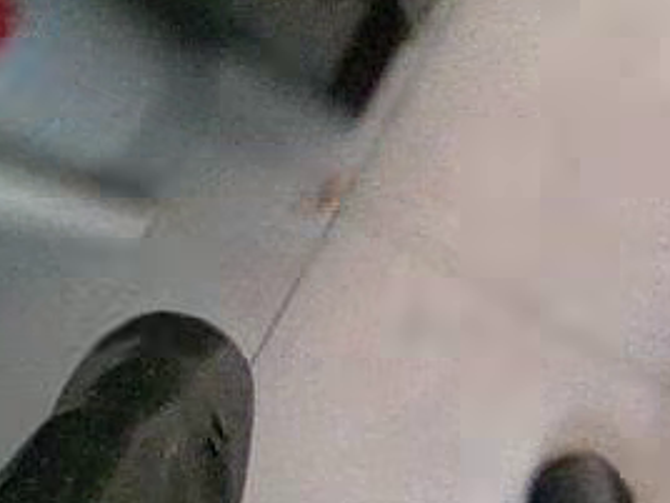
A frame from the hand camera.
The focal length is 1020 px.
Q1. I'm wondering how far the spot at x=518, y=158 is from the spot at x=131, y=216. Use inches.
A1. 9.7

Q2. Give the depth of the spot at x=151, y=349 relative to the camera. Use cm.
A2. 9.0

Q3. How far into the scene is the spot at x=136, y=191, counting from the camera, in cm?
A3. 66.3

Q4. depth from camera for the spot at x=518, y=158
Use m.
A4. 0.631

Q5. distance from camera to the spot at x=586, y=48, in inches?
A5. 24.7

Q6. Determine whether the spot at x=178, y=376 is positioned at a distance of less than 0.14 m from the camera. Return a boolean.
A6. true

